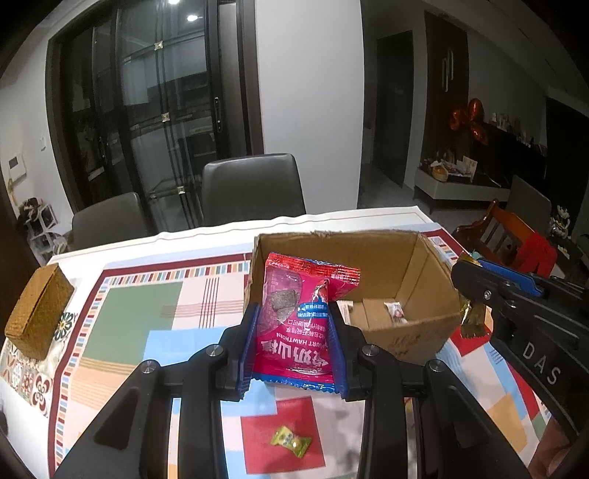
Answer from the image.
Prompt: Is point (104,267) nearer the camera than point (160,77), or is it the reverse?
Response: point (104,267)

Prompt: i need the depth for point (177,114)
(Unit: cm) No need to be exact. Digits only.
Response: 104

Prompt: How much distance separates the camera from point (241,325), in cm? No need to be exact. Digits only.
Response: 9

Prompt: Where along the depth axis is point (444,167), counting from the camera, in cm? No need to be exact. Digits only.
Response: 178

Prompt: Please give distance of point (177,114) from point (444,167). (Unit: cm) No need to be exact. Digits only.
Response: 232

